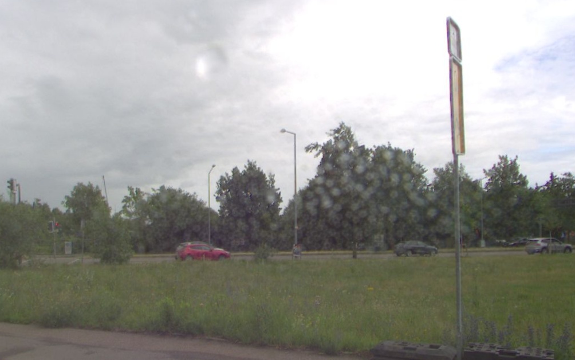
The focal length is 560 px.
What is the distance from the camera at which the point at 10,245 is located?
2515cm

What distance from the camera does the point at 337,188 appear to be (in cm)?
4297

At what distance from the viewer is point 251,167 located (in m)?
68.7

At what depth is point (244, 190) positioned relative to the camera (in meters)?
71.5

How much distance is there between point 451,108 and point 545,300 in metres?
10.1

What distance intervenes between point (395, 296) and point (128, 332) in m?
8.21

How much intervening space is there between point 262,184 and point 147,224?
17365mm

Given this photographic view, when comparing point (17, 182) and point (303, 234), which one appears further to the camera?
point (303, 234)

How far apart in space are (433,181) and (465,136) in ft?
258

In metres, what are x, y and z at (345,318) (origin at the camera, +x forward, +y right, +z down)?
(8.80, 0.90, 2.08)

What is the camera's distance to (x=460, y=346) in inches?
240

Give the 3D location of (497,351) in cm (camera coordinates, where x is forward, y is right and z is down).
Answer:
(576, 209, 165)

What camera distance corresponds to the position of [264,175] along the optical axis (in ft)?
223

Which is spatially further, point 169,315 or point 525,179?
point 525,179

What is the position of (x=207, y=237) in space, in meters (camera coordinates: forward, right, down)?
(72.66, -10.60, 7.15)

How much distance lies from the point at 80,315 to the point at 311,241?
71077 millimetres

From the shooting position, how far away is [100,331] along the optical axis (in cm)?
857

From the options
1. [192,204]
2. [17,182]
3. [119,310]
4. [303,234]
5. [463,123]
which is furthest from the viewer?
[303,234]

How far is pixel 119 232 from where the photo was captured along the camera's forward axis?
1198 inches

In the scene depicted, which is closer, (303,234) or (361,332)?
(361,332)

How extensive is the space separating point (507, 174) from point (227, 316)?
271 feet

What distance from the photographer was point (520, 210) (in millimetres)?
84074

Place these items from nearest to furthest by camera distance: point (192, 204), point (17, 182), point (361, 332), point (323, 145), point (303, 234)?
point (361, 332)
point (17, 182)
point (323, 145)
point (192, 204)
point (303, 234)
